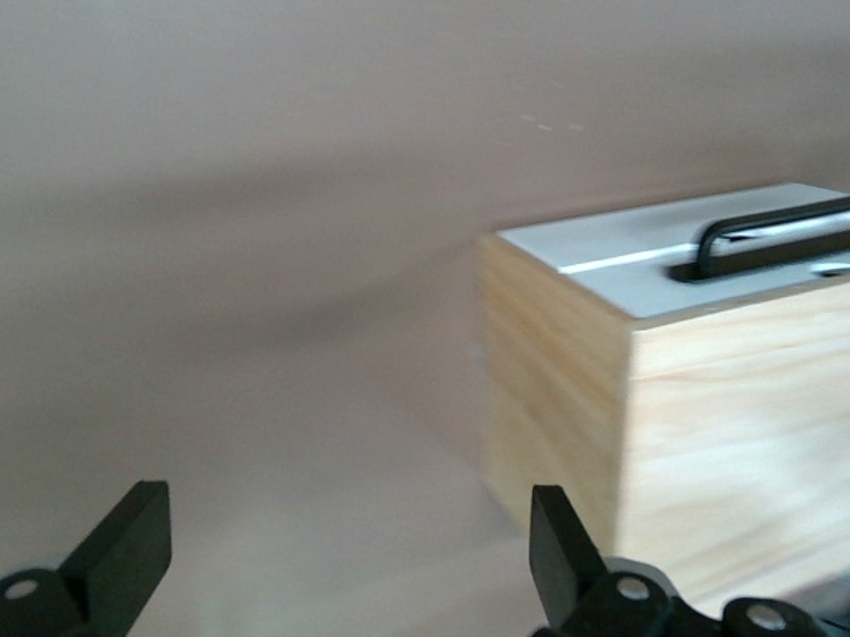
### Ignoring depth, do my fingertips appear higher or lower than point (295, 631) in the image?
Higher.

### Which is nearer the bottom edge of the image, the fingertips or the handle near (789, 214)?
The fingertips.

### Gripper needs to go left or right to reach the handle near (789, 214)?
Right.

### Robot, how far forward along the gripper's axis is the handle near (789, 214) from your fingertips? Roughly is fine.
Approx. 244 mm.

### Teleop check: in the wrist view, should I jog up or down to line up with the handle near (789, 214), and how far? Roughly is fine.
Up 74 mm.

